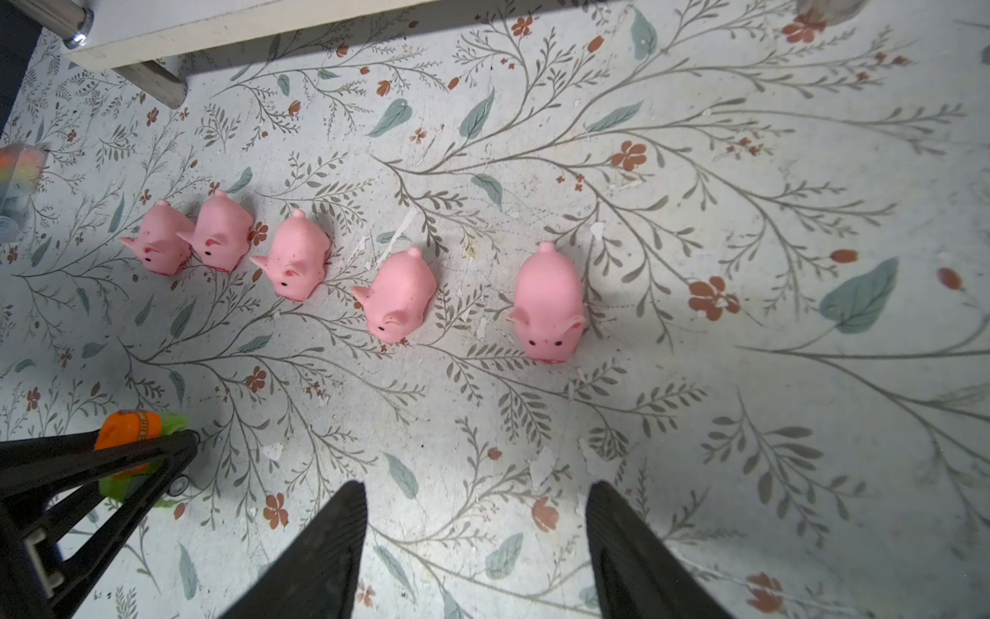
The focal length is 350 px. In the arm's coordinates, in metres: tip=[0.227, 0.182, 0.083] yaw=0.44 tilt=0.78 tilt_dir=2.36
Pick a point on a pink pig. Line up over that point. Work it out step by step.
Pink pig: at (403, 287)
Where the gripper would land: (525, 457)
Gap right in the image ≈ -0.053 m
Gap up in the image ≈ 0.076 m
Image right, in the arm's axes = (cos(yaw), sin(yaw)) = (cos(0.44), sin(0.44)) = (0.905, 0.426)
Image up, in the arm's axes = (-sin(yaw), cos(yaw)) = (-0.426, 0.905)
Move = gap right · image right + gap up · image up = -0.053 · (0.905, 0.426) + 0.076 · (-0.426, 0.905) = (-0.080, 0.046) m
Goal = tip + move = (0.227, 0.182) + (-0.080, 0.046) = (0.147, 0.228) m
Length of the move = √((-0.080)² + 0.046²) = 0.092 m
Lined up before moving (within 0.02 m)? 0.092 ≥ 0.02, so no
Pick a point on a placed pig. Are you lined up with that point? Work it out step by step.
Placed pig: at (218, 239)
Where the gripper would land: (525, 457)
Gap right in the image ≈ -0.192 m
Gap up in the image ≈ 0.119 m
Image right, in the arm's axes = (cos(yaw), sin(yaw)) = (cos(0.44), sin(0.44)) = (0.905, 0.426)
Image up, in the arm's axes = (-sin(yaw), cos(yaw)) = (-0.426, 0.905)
Move = gap right · image right + gap up · image up = -0.192 · (0.905, 0.426) + 0.119 · (-0.426, 0.905) = (-0.224, 0.026) m
Goal = tip + move = (0.227, 0.182) + (-0.224, 0.026) = (0.003, 0.208) m
Length of the move = √((-0.224)² + 0.026²) = 0.226 m
Lined up (within 0.02 m)? 0.226 ≥ 0.02, so no
